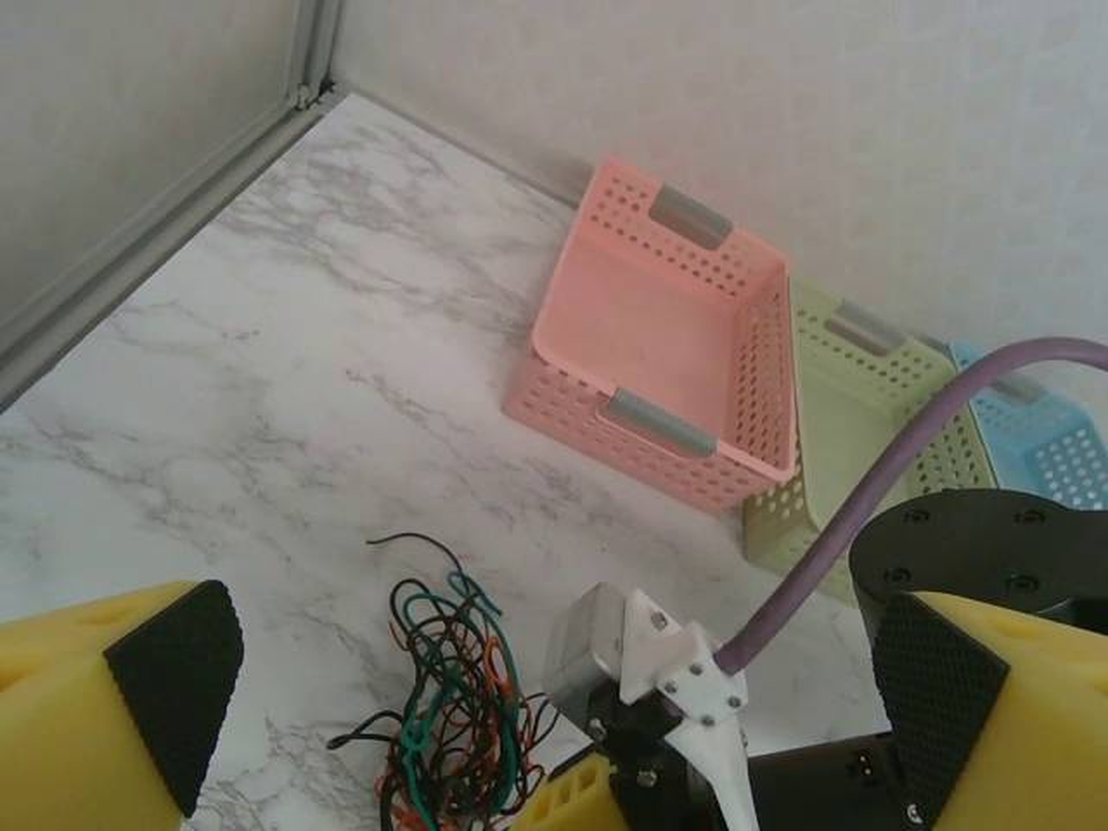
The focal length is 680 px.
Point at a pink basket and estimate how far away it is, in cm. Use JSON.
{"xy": [655, 367], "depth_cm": 60.4}
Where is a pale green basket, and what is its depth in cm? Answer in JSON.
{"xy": [868, 373], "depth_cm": 69.8}
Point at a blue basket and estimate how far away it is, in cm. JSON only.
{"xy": [1044, 445], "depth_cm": 76.9}
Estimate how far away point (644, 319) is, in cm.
63.9
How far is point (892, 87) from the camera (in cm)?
58.5
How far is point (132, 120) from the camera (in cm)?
46.0
